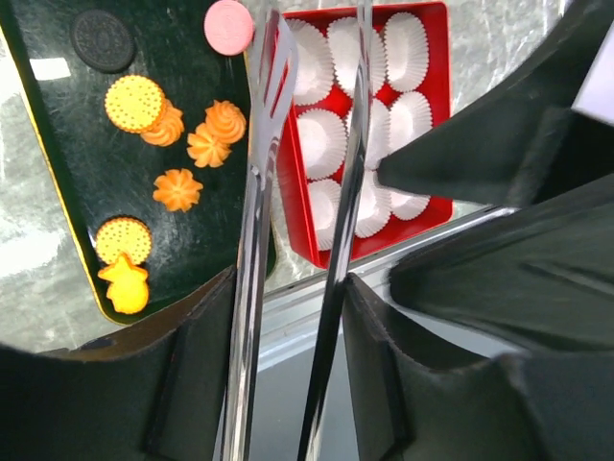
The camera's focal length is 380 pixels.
Is the point at (456, 152) nearer to the point the photo was taken from than the point at (283, 75)?
No
Quick one: depth of the point at (564, 272)? [millimetres]
89 mm
how far away is the point at (398, 222) from the camera in this shot
[millimetres]
484 mm
Of the point at (468, 61) and the point at (50, 94), which is a longer way from the camera?
The point at (468, 61)
